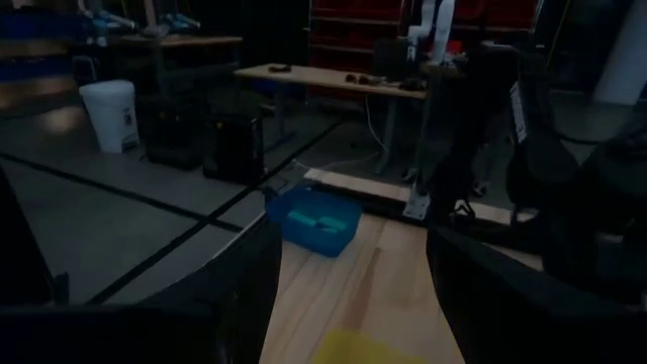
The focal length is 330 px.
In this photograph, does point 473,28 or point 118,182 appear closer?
point 118,182

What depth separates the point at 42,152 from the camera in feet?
10.036

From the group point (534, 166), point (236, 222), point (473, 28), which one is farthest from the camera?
point (473, 28)

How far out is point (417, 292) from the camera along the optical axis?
0.591 metres

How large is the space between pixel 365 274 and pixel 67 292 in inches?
66.71

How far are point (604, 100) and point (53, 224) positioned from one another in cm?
659.8

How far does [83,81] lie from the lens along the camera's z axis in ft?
11.160

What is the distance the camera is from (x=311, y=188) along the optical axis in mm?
901

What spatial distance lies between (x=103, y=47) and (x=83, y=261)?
8.090 feet

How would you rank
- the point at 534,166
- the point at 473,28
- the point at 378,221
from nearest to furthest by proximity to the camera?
the point at 534,166
the point at 378,221
the point at 473,28

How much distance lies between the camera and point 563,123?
427.7 cm

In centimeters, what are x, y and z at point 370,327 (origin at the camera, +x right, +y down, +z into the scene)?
(7.1, 22.6, 51.9)

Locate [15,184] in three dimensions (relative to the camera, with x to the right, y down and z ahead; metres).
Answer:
(-2.401, -0.004, 2.509)

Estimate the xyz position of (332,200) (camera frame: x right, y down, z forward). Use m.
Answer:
(0.014, 0.036, 0.746)

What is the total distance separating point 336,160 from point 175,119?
4.840 feet

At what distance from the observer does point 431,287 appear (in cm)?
60.3

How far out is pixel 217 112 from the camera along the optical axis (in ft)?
8.529

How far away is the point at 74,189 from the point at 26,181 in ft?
1.448

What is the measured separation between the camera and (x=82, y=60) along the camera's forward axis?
3341 mm

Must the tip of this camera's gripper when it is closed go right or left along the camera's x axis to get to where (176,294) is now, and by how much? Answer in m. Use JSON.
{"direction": "left", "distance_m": 0.039}

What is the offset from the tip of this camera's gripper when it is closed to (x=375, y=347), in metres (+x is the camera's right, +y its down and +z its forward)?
(0.054, 0.191, 0.313)

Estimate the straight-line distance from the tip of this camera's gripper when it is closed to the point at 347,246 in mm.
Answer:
605

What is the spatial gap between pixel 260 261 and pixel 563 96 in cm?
675.4

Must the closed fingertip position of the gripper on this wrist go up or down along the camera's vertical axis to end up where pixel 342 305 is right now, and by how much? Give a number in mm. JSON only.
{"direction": "down", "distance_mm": 186}

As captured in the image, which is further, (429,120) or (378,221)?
(429,120)

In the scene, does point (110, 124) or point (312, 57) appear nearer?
point (110, 124)

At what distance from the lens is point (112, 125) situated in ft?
9.852
